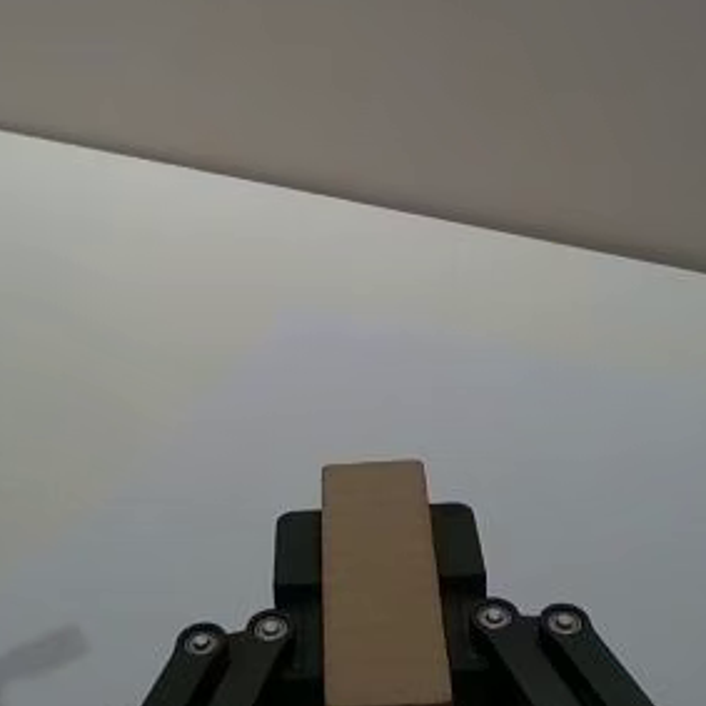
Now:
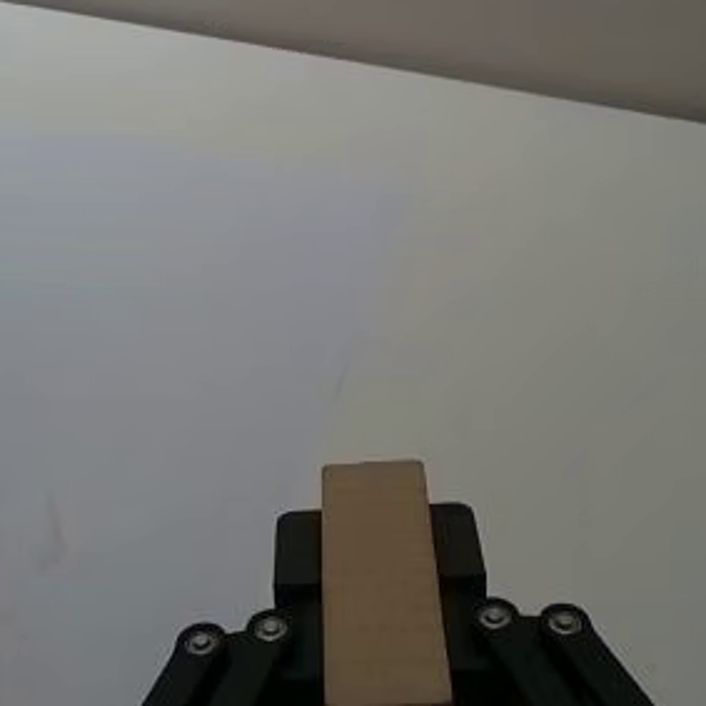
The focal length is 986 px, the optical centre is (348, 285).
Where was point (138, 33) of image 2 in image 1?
[450, 230]
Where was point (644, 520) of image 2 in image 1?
out of view
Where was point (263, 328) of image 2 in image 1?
[648, 542]
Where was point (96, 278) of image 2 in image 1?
[482, 481]
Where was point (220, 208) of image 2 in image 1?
[575, 415]
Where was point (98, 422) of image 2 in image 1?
hidden
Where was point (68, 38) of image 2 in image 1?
[390, 234]
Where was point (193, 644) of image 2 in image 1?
on the gripper
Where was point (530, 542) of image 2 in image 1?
out of view
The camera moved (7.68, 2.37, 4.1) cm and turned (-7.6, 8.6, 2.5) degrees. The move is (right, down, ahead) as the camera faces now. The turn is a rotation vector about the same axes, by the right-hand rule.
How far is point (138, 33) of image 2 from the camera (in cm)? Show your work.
In image 1: (450, 230)
Lens distortion: small
With the camera's turn undone = (450, 230) rotated by (7.6, -8.6, -2.5) degrees = (296, 96)
Disparity in x = 296 - 138 = 158 px
Pixels from centre = 296 - 348 = -52 px
Depth = (focal length * move right - pixels from centre * move ahead) / disparity = (986 * 7.68 - (-52) * 4.1) / 158 = (7572.48 - (-213.2)) / 158 = 7785.68 / 158 = 49.3 cm
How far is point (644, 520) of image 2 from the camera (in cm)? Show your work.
In image 1: out of view, so can't triangulate
Estimated depth ~ 24.4 cm
